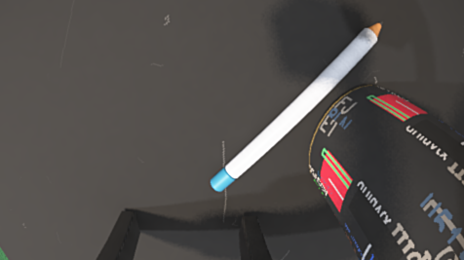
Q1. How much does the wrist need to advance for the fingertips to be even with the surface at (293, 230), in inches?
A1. 0.2 inches

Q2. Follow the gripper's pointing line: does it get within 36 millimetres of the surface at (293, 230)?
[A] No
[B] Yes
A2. [A] No

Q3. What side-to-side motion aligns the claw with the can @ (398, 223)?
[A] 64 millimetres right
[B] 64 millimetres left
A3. [A] 64 millimetres right

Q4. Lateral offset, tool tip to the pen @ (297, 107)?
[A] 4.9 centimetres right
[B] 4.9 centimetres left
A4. [A] 4.9 centimetres right

